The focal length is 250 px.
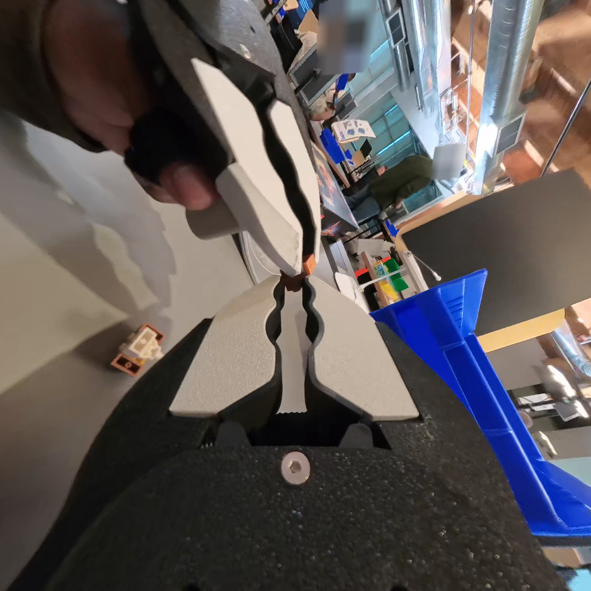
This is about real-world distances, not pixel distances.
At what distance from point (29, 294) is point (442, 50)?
692.2 centimetres

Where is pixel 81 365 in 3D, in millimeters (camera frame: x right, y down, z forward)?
(-121, 40, 140)

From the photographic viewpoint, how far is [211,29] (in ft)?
0.33

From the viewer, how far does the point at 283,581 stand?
37 mm

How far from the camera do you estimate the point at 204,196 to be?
0.364 feet

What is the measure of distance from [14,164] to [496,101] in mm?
4739

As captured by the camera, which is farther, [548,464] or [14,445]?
[548,464]

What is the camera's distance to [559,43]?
267.1 centimetres

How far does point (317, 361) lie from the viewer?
0.08 m

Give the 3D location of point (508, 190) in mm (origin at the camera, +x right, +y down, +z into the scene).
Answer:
(498, -246, 581)

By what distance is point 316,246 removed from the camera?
0.14 m

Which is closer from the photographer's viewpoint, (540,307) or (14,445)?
(14,445)

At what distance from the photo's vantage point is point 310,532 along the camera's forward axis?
42 millimetres

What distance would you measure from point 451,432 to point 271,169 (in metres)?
0.12

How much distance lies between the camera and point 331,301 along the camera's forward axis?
0.11 metres

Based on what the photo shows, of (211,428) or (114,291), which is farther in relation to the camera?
(114,291)

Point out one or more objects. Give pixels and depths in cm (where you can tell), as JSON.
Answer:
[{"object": "blue bin", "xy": [479, 367]}, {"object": "small partly built lego assembly", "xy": [139, 350], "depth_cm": 14.6}, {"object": "table", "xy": [64, 416], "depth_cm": 12.6}]

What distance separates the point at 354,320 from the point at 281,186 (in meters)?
0.07
